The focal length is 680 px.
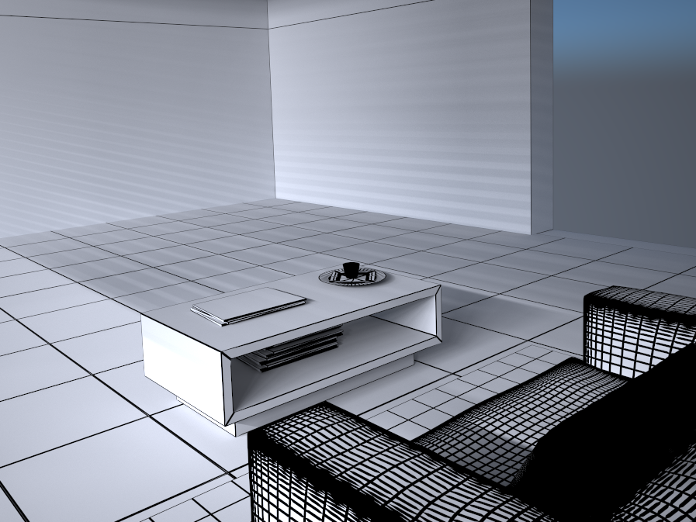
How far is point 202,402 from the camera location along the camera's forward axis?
265 centimetres

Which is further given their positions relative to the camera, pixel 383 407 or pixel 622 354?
pixel 383 407

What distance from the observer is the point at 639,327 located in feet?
7.67

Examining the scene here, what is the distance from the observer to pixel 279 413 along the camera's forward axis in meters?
2.83

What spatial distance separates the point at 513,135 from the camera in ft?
20.2

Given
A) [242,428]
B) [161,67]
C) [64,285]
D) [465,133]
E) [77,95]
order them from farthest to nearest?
[161,67], [77,95], [465,133], [64,285], [242,428]

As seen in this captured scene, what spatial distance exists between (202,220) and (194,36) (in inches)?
89.6

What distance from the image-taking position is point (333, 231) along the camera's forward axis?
6.67m

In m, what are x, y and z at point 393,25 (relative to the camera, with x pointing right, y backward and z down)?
(0.48, -6.97, -2.46)

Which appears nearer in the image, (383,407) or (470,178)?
(383,407)

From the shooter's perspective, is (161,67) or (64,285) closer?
(64,285)

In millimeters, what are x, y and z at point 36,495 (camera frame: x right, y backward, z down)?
(-1030, -2354, 769)

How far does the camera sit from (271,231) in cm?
676

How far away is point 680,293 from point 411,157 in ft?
11.0

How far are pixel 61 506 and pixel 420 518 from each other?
152cm

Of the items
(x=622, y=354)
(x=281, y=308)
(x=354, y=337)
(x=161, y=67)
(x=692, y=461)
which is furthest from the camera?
(x=161, y=67)

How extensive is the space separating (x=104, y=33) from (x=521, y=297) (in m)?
5.39

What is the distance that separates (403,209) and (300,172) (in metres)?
1.80

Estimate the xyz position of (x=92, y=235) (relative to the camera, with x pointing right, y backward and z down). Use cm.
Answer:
(-257, -685, -26)

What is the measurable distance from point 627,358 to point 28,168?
6307 millimetres

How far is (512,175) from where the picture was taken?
625 centimetres

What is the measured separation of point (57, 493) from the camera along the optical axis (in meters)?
2.36

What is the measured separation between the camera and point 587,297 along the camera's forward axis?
247 centimetres
